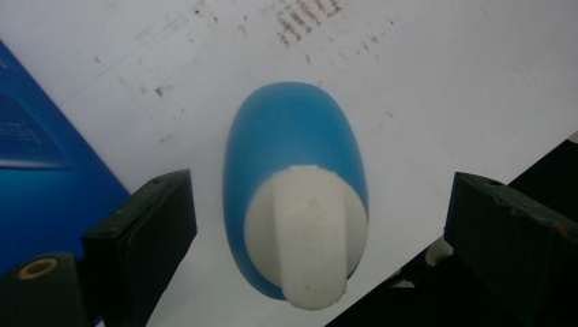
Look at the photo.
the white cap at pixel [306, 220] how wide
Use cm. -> 3.1 centimetres
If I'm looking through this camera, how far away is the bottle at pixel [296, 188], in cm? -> 7.6 centimetres
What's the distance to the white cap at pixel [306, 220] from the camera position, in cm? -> 7.1 centimetres
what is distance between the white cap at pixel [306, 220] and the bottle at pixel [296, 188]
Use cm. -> 0.9 centimetres
